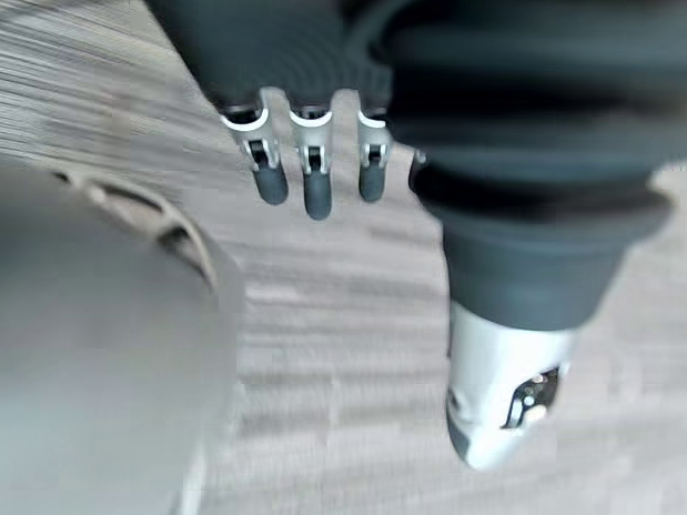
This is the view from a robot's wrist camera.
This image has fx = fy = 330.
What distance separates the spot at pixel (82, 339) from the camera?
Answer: ~15.1 cm
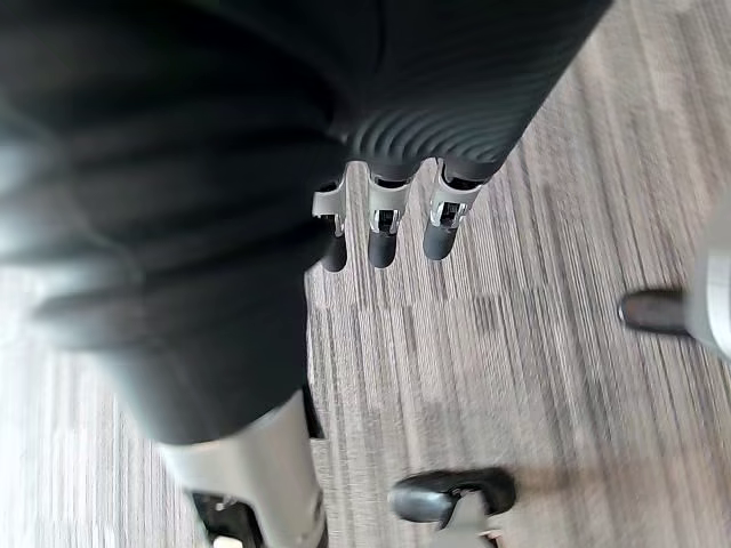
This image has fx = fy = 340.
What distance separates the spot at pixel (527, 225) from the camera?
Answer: ~55.4 cm
